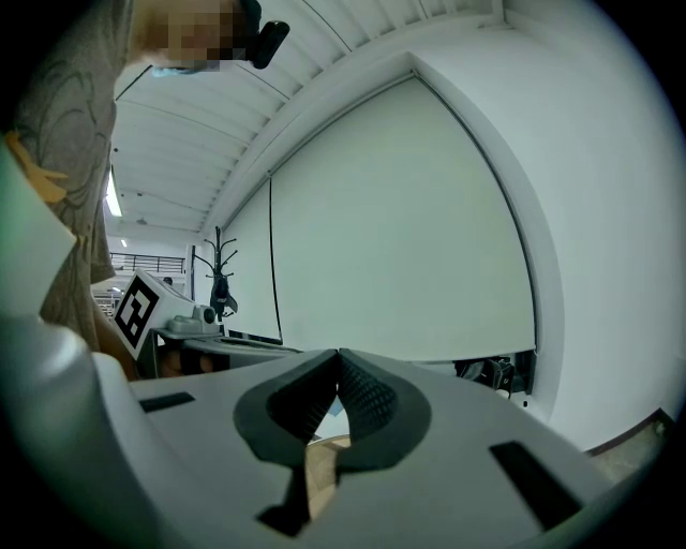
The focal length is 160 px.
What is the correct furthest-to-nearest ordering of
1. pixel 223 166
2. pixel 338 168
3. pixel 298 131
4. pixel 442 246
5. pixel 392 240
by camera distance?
pixel 223 166 > pixel 298 131 > pixel 338 168 > pixel 392 240 > pixel 442 246

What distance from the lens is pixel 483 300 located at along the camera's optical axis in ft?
1.848

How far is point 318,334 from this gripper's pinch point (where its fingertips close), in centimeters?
107.2

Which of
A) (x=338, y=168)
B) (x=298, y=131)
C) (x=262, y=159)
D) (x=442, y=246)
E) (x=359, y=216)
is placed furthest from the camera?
(x=262, y=159)

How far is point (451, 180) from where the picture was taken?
2.121 feet

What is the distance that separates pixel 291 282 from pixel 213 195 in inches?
89.84

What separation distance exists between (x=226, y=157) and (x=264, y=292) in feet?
5.863

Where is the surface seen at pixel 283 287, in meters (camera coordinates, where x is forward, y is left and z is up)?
(1.348, 0.497, -0.144)

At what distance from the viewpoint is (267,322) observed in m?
1.507

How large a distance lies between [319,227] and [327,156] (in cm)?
60.9

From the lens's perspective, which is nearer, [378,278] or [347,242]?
[378,278]

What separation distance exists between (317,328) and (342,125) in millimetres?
1602

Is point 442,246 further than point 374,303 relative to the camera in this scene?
No

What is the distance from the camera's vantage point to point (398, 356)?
77.2 centimetres

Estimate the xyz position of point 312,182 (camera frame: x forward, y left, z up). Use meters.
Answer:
(1.205, 0.231, 0.716)

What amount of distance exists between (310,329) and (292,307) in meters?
0.255

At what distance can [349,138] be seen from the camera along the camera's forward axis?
1.008m

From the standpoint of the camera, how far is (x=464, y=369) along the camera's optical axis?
24.20 inches

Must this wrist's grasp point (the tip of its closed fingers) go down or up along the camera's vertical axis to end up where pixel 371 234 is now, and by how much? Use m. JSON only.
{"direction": "up", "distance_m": 0.263}

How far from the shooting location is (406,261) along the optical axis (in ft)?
2.553

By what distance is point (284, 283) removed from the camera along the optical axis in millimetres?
1340

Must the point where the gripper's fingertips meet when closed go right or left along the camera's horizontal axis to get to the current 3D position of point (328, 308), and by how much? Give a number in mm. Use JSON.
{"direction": "left", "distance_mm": 76}

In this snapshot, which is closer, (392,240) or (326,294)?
(392,240)

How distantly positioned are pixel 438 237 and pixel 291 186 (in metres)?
1.315

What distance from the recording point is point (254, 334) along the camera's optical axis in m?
1.679

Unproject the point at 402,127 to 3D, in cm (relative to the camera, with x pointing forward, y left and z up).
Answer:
(77.9, -38.6, 90.6)

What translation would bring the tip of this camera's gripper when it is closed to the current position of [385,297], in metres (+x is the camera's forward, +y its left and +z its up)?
(0.727, -0.242, -0.087)
